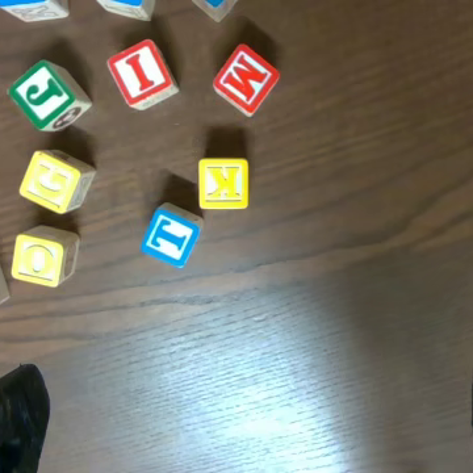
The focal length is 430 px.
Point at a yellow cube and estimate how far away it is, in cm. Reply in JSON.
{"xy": [224, 172], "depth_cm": 26.2}
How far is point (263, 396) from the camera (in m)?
0.327
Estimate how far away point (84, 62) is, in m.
0.275
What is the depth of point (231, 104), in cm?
28.3
